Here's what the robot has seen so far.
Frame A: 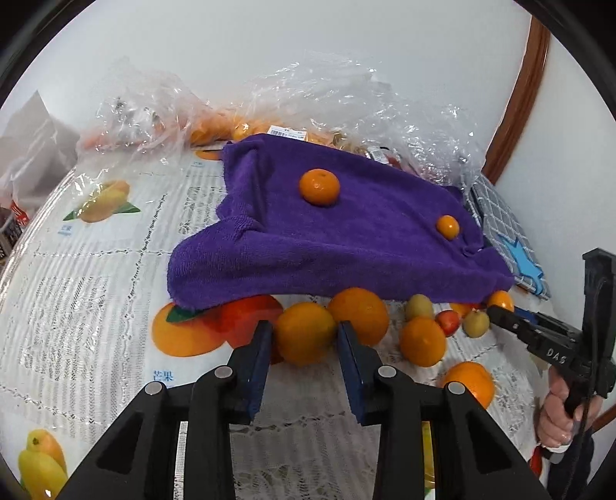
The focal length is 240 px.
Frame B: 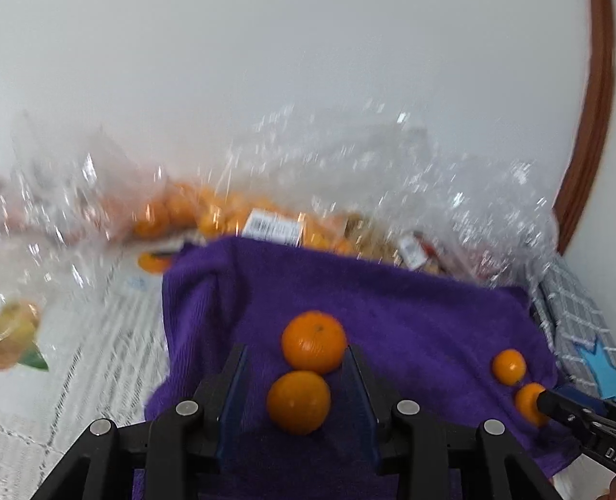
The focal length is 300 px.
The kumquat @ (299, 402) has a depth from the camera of 13 centimetres.
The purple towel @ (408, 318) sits 26 centimetres from the camera.
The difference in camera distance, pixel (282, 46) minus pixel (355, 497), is 19 centimetres.
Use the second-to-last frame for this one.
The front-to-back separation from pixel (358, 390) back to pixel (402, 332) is 7 centimetres.
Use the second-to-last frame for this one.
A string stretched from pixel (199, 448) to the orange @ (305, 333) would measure 8 centimetres.
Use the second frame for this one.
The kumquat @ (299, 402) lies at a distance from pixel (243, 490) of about 5 centimetres.
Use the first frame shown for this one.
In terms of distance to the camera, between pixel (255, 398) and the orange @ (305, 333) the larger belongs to the orange @ (305, 333).
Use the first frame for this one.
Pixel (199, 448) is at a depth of 4 centimetres.
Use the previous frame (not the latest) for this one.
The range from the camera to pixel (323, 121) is 35 centimetres.
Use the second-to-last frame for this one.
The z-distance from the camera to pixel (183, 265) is 12 centimetres.
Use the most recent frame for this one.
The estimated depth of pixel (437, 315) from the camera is 27 centimetres.
